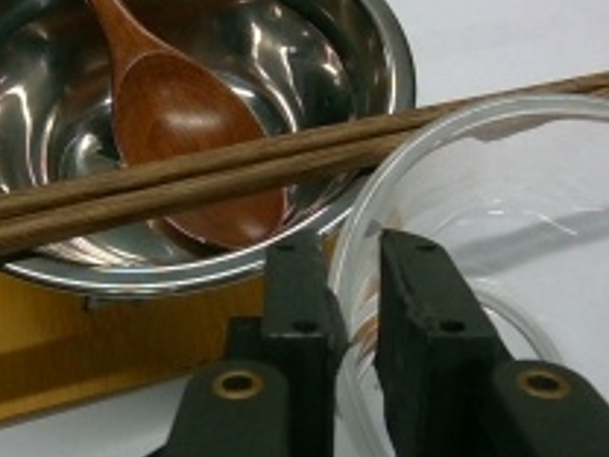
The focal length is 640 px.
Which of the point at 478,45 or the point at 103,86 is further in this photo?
the point at 478,45

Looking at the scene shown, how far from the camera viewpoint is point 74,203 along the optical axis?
134 mm

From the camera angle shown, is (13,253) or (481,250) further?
(481,250)

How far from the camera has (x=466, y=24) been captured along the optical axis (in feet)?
0.845

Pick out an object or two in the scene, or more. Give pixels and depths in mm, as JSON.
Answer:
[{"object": "chopsticks", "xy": [115, 186], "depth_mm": 135}]

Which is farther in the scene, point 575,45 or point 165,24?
point 575,45

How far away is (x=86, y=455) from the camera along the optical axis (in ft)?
0.528

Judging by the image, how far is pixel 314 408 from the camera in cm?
7.8

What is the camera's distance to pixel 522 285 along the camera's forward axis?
0.182 m

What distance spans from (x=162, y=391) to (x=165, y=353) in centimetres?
1.0

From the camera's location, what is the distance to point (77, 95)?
0.665 ft

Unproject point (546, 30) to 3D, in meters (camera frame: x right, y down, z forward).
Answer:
(0.098, -0.080, 0.258)

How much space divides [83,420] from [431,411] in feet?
0.387

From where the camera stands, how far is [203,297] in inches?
7.18

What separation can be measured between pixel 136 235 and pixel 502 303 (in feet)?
0.352

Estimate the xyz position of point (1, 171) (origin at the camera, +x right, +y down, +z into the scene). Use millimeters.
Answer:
(-84, -16, 174)

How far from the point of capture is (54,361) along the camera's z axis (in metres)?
0.170

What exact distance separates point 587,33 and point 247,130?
155 mm
